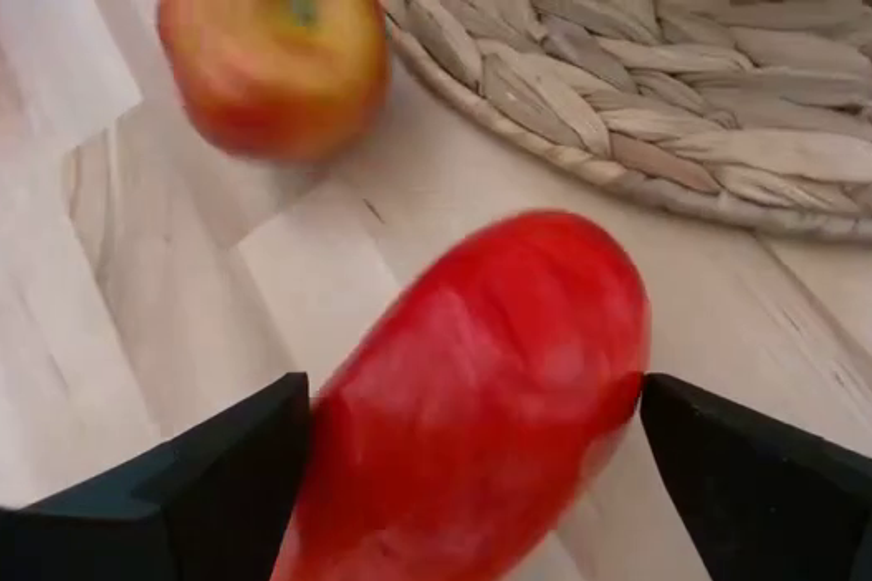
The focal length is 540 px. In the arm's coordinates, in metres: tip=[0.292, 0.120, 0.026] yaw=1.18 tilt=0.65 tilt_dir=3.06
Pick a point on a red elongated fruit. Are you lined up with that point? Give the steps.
Red elongated fruit: at (472, 416)
Where the gripper would land if lowered vertically: (486, 395)
Error right in the picture ~ -0.001 m
Error up in the picture ~ -0.005 m
Picture right, in the arm's axes = (cos(yaw), sin(yaw)) = (cos(1.18), sin(1.18)) = (0.381, 0.925)
Picture up, in the arm's axes = (-sin(yaw), cos(yaw)) = (-0.925, 0.381)
Move = error right * picture right + error up * picture up = -0.001 * (0.381, 0.925) + (-0.005) * (-0.925, 0.381) = (0.004, -0.003) m
Target = tip + move = (0.292, 0.120) + (0.004, -0.003) = (0.296, 0.117) m
Distance to move = sqrt(0.004**2 + (-0.003)**2) = 0.005 m
Lined up (within 0.02 m)? 0.005 < 0.02, so yes
